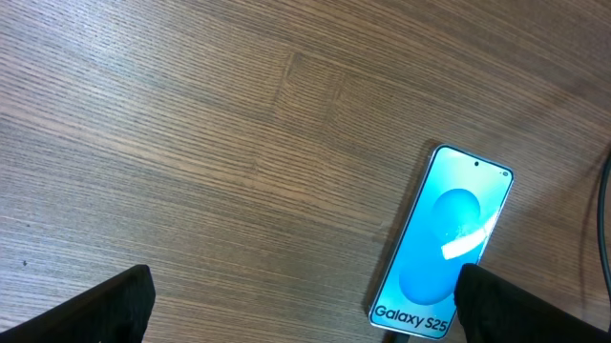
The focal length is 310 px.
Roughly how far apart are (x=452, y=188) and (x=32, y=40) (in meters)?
0.286

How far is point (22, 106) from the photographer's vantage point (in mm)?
181

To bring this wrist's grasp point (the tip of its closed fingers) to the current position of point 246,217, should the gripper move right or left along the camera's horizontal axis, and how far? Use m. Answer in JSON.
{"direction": "left", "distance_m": 0.040}

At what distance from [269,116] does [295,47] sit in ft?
0.158

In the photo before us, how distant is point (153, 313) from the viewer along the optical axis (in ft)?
0.697

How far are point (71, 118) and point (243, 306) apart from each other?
16.6 centimetres

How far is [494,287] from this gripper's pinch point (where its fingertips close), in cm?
5.2

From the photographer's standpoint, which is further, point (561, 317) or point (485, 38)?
point (485, 38)

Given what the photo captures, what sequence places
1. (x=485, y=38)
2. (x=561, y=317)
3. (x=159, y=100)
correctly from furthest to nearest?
(x=485, y=38) → (x=159, y=100) → (x=561, y=317)

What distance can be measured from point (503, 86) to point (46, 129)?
1.022ft

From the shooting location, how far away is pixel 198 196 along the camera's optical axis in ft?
0.675

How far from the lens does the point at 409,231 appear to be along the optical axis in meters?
0.231

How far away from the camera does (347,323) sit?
24.0 centimetres

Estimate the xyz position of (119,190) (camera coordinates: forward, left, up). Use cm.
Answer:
(19.7, 11.9, -1.1)

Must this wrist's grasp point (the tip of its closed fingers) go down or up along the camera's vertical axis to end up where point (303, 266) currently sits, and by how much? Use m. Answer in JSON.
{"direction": "down", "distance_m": 0.035}

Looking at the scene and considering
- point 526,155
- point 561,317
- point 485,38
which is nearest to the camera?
point 561,317

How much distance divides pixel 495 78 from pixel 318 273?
7.76 inches

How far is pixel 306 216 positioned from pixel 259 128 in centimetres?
7.0

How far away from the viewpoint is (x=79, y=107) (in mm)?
185

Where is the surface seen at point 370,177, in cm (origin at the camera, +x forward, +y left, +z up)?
(22.4, -4.7, -0.4)

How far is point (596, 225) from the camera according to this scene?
0.267 meters

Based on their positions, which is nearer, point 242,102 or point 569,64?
point 242,102

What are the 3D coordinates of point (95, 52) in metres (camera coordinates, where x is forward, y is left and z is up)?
(0.183, 0.125, 0.072)

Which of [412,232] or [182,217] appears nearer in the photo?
[182,217]

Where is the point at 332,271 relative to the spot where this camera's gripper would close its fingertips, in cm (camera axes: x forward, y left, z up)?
(13.5, -2.1, -4.0)

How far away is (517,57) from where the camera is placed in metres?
0.230

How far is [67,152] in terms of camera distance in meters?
0.188
